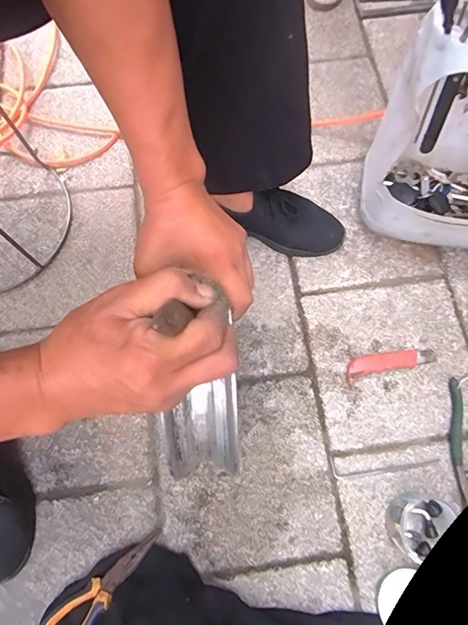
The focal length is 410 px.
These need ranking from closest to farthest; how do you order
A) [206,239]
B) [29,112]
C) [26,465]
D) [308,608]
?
[206,239] < [308,608] < [26,465] < [29,112]

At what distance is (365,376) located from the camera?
0.63 m

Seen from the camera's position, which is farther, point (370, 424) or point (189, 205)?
point (370, 424)

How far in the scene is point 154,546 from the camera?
55.0 cm

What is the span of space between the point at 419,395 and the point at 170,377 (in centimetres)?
48.8

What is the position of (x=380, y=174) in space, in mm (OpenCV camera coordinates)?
(217, -205, 607)

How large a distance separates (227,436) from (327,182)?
0.53m

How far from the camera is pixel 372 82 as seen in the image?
81.7 cm

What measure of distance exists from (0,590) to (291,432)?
1.441 ft

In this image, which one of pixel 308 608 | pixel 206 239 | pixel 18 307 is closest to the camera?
pixel 206 239

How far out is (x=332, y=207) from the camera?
73.0 cm

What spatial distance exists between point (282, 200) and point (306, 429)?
13.59 inches

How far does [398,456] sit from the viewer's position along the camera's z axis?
0.59 metres

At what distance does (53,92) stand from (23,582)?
0.84 meters

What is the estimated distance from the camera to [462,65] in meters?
0.42

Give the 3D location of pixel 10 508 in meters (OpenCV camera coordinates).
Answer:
(-0.282, 0.247, 0.516)

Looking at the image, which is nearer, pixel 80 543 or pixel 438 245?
pixel 80 543

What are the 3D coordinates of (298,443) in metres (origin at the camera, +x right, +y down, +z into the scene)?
(0.095, 0.191, 0.597)

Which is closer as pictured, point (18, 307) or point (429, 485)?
point (429, 485)

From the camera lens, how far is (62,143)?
768mm

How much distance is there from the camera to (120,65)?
308mm

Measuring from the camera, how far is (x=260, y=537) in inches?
21.95

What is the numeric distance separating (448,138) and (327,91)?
10.09 inches
